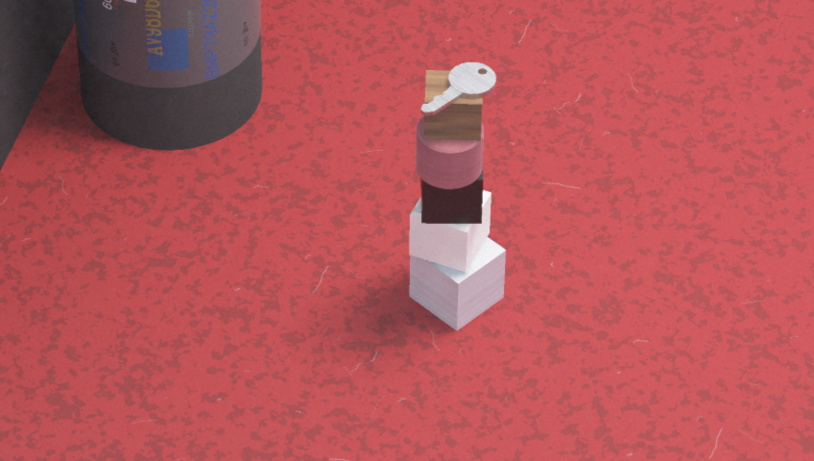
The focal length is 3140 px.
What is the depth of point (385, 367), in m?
1.397
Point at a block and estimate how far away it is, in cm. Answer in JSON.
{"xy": [452, 116], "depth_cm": 133.5}
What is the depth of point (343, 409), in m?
1.378
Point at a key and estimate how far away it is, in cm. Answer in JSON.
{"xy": [464, 86], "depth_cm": 133.3}
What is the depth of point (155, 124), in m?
1.484
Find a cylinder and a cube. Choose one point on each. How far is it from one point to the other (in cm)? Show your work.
Cylinder: pixel (447, 159), depth ≈ 134.3 cm
Cube: pixel (459, 286), depth ≈ 139.4 cm
Difference across the image ≈ 5.5 cm
Depth difference = 139.4 - 134.3 = 5.1 cm
Straight-line distance = sqrt(difference across the image^2 + depth difference^2) = sqrt(5.5^2 + 5.1^2) = 7.5 cm
